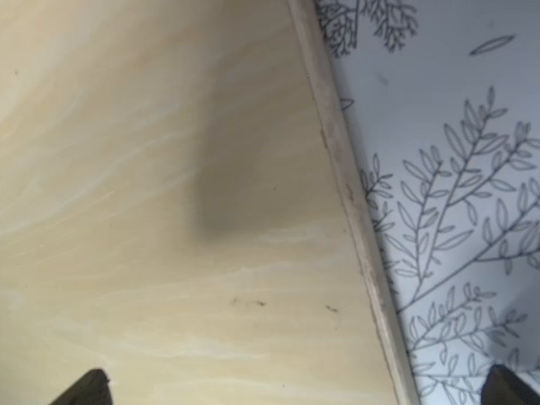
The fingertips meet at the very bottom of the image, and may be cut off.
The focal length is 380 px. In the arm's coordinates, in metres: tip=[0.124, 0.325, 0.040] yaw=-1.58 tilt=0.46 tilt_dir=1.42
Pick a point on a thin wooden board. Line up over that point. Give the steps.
Thin wooden board: at (73, 153)
Spot straight below the gripper: (336, 310)
Error right in the picture ≈ -0.110 m
Error up in the picture ≈ 0.032 m
Picture right, in the arm's axes = (cos(yaw), sin(yaw)) = (cos(-1.58), sin(-1.58)) = (-0.009, -1.000)
Picture up, in the arm's axes = (-sin(yaw), cos(yaw)) = (1.000, -0.009)
Move = error right * picture right + error up * picture up = -0.110 * (-0.009, -1.000) + 0.032 * (1.000, -0.009) = (0.033, 0.110) m
New position = tip + move = (0.124, 0.325) + (0.033, 0.110) = (0.157, 0.435) m
Distance to move = sqrt(0.033^2 + 0.110^2) = 0.115 m
Lined up already (within 0.02 m)? 0.115 >= 0.02, so no
